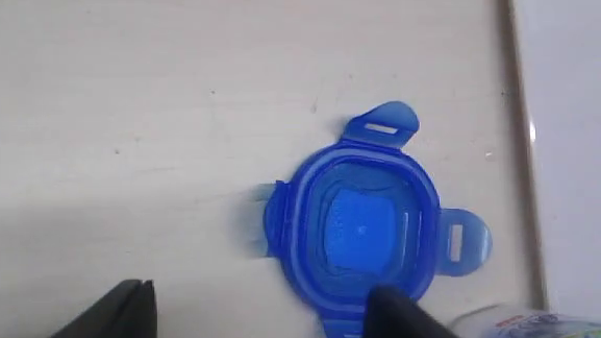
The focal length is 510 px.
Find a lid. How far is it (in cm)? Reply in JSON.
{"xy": [361, 237], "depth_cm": 24.3}
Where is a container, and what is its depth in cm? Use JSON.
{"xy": [543, 335], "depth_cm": 21.6}
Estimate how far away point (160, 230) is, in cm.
21.1
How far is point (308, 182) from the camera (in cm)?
23.1
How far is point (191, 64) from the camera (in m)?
0.220
